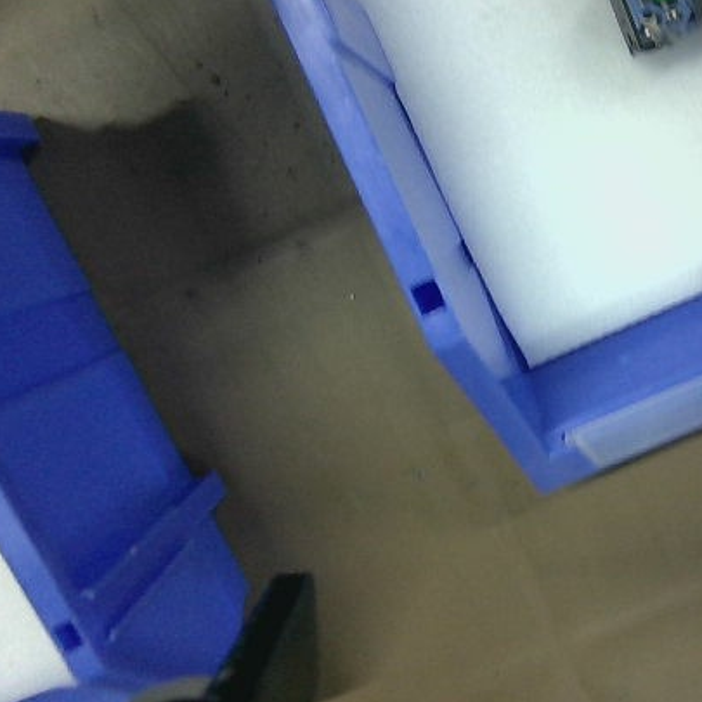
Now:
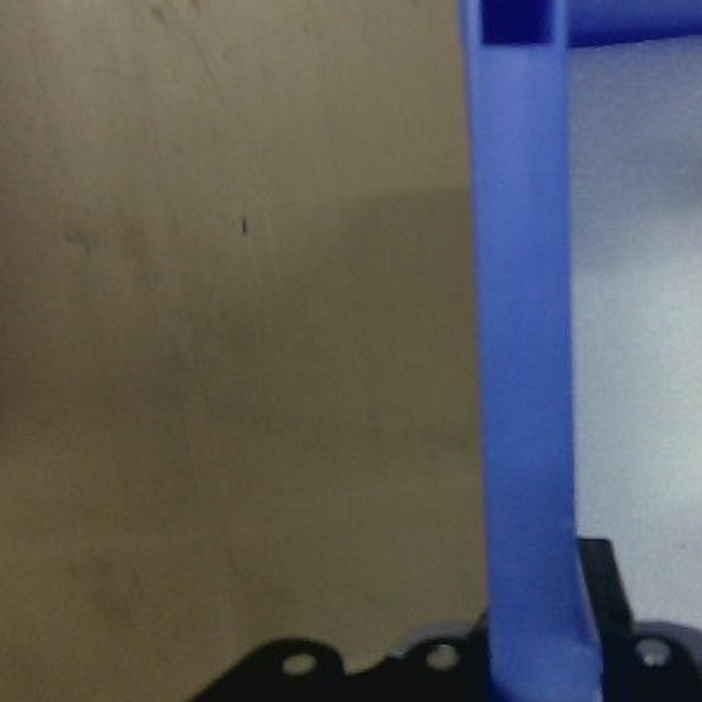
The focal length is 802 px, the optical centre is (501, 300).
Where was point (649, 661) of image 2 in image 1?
on the gripper
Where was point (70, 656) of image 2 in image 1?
out of view
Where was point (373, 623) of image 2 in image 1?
out of view
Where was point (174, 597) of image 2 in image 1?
out of view
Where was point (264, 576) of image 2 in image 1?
out of view
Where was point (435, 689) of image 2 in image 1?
on the gripper
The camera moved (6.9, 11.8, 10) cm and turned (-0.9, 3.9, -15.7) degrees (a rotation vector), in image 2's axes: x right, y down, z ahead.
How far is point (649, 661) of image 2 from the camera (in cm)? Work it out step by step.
Match in image 1: it moves with the camera, so can't triangulate
Depth by eye ~ 11.2 cm
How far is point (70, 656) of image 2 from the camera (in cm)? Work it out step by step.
Match in image 1: out of view, so can't triangulate
Depth by eye ~ 32.9 cm
